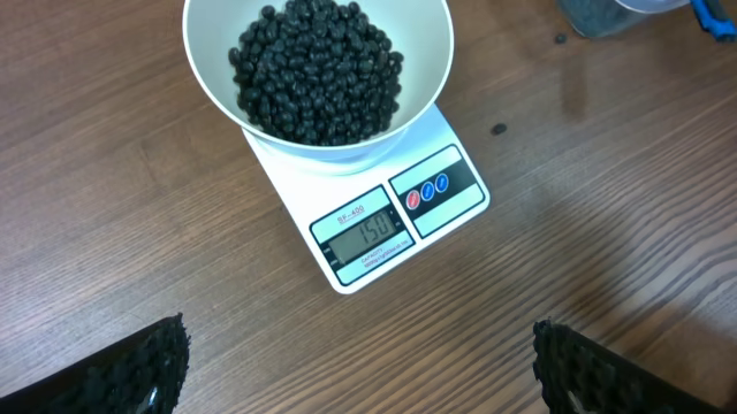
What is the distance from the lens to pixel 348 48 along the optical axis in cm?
28.2

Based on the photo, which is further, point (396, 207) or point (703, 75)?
point (703, 75)

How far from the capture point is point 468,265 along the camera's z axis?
0.318 metres

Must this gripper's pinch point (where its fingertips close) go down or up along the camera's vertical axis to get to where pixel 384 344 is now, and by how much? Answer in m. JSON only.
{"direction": "down", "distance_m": 0.075}

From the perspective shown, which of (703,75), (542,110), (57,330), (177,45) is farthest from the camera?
(703,75)

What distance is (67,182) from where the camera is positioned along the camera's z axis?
11.43 inches

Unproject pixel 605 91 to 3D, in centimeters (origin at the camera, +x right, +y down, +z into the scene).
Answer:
(23.8, -11.8, 37.5)

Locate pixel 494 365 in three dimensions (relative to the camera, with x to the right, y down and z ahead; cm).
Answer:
(10.2, 12.9, 30.4)

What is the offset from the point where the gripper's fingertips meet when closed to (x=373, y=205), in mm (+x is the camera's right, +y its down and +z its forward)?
(4, -36, 201)

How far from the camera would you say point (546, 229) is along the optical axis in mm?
335

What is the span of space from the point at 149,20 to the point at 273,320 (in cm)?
28.3

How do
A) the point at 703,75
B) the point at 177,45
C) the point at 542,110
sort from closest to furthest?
the point at 177,45 → the point at 542,110 → the point at 703,75

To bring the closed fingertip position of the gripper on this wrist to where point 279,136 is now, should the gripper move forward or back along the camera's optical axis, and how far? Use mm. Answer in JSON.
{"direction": "forward", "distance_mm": 174}

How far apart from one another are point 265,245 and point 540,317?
0.239m

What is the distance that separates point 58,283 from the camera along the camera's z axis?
27.4 centimetres

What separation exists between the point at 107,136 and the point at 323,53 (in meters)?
0.190

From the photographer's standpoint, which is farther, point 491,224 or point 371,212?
point 491,224

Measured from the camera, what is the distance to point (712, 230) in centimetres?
35.7

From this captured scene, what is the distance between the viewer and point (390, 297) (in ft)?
0.998

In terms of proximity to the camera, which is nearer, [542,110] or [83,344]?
[83,344]

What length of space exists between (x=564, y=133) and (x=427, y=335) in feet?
0.758

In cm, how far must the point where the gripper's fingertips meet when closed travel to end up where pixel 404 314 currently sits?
21.6

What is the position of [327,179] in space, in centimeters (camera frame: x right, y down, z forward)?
(-3.3, -2.2, 29.2)

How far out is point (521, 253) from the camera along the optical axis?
0.327m

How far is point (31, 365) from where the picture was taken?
0.261 meters

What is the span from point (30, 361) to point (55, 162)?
5.83 inches

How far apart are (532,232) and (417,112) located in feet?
0.561
